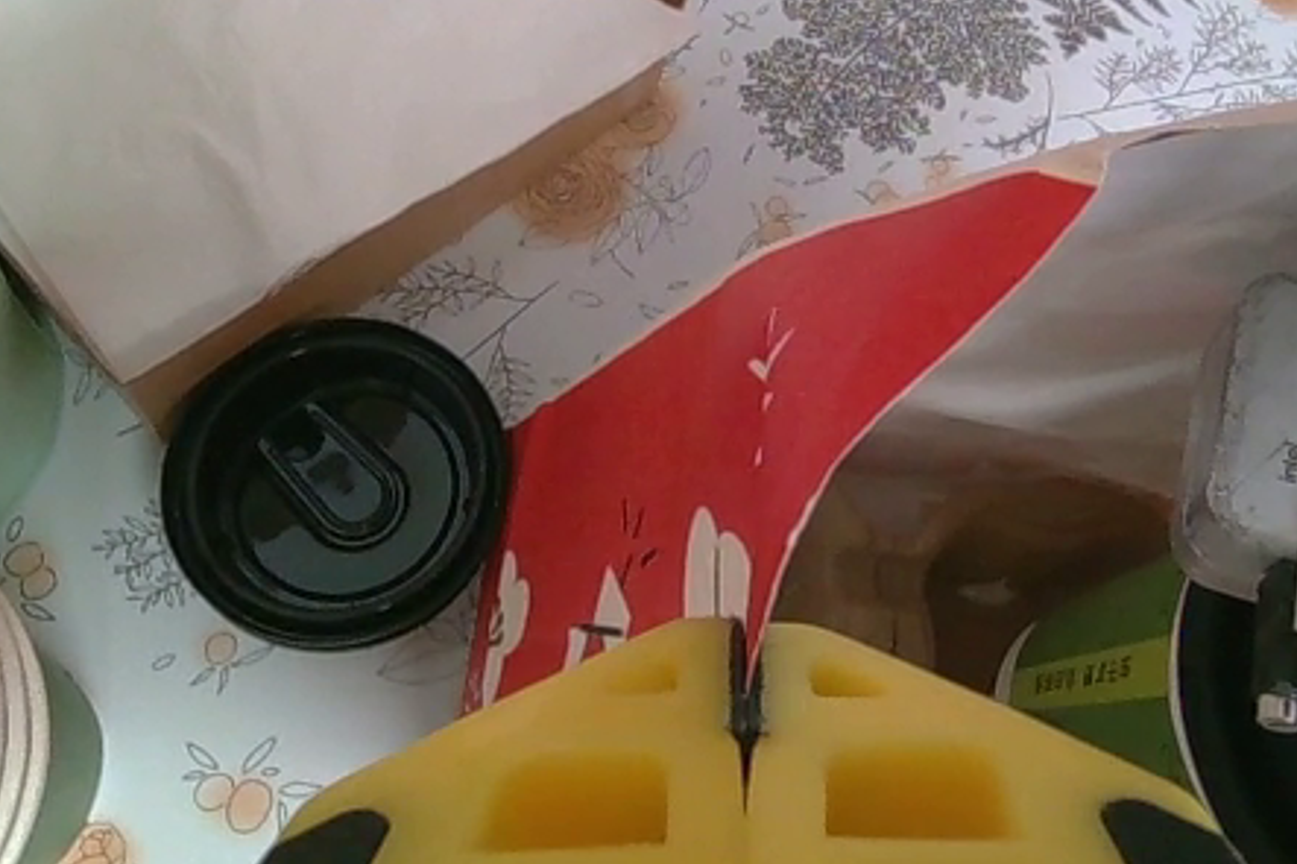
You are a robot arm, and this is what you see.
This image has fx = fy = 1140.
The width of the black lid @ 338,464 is 9cm.
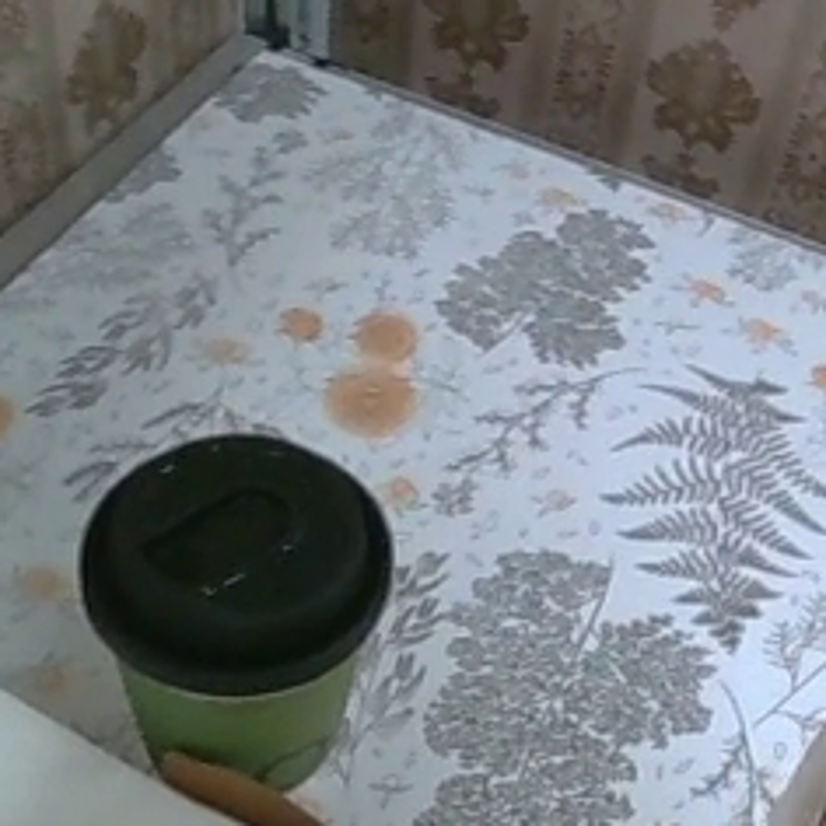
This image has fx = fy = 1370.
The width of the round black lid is 9cm.
